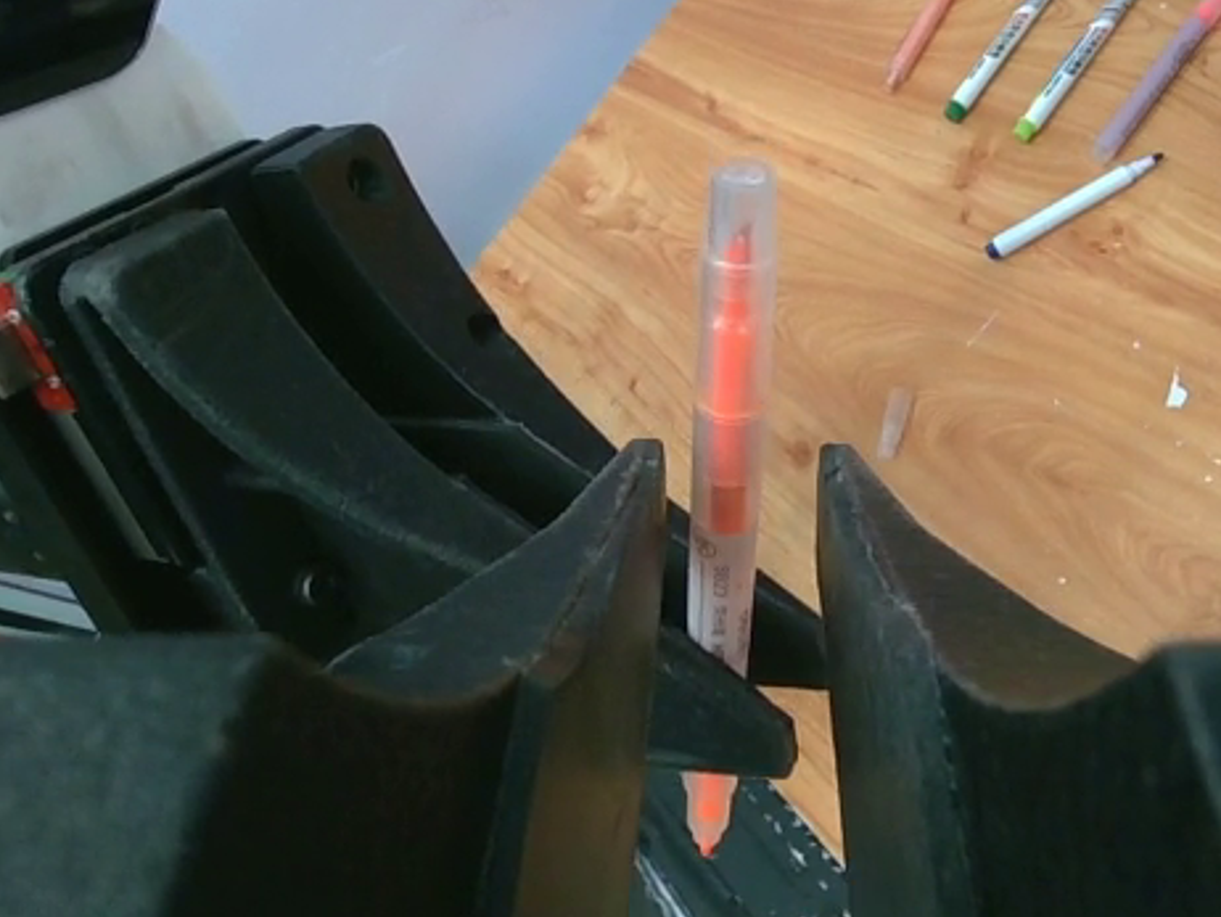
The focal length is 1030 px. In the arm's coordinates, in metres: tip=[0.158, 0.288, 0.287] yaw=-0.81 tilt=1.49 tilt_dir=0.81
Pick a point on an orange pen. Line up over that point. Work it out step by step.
Orange pen: at (741, 262)
Spot straight below the gripper: (1177, 785)
Error right in the picture ~ 0.022 m (as if seen from straight overhead; perspective puts the point's pixel left of the landing spot)
Error up in the picture ~ 0.010 m
Picture right, in the arm's axes = (cos(yaw), sin(yaw)) = (cos(-0.81), sin(-0.81)) = (0.689, -0.724)
Picture up, in the arm's axes = (-sin(yaw), cos(yaw)) = (0.724, 0.689)
Move = error right * picture right + error up * picture up = 0.022 * (0.689, -0.724) + 0.010 * (0.724, 0.689) = (0.022, -0.009) m
Target = tip + move = (0.158, 0.288) + (0.022, -0.009) = (0.180, 0.279) m
Length of the move = sqrt(0.022**2 + (-0.009)**2) = 0.024 m
Lined up before moving (within 0.02 m)? 0.024 >= 0.02, so no
